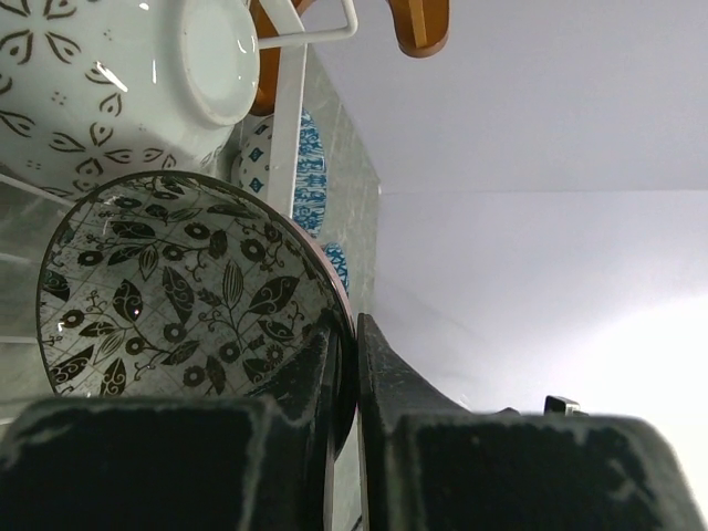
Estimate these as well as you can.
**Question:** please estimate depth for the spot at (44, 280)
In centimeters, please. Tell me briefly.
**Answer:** Around 15.6 cm.

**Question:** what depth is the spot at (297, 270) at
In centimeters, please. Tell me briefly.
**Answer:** Estimated at 15.6 cm.

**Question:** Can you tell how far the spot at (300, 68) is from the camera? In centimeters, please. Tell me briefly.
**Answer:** It's roughly 22.4 cm from the lens.

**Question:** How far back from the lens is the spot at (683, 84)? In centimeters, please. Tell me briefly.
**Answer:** It's roughly 55.6 cm from the lens.

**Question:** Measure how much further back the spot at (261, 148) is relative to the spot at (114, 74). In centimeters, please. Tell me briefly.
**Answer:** Estimated 19.3 cm.

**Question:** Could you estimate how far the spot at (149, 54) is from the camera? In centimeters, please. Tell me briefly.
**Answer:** The spot at (149, 54) sits about 13.2 cm away.

